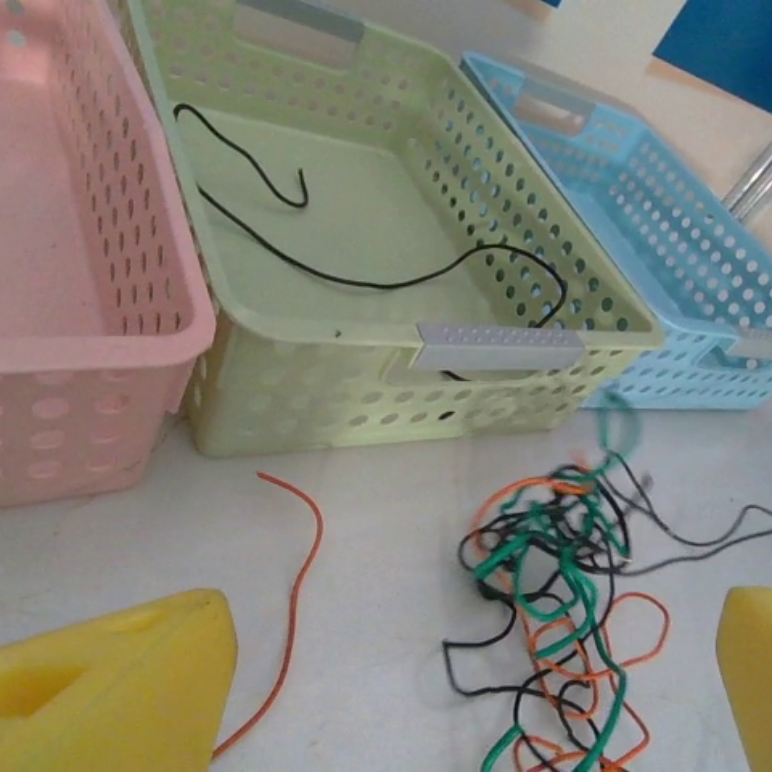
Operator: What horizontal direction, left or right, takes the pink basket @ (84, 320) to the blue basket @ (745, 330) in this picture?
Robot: right
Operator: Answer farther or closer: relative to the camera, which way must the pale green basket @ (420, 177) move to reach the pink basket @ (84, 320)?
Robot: closer
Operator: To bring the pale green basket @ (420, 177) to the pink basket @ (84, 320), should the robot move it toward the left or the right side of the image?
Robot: left
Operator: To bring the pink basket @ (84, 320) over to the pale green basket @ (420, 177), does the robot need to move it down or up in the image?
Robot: up
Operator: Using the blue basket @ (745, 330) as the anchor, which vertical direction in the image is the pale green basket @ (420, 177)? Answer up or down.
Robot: up
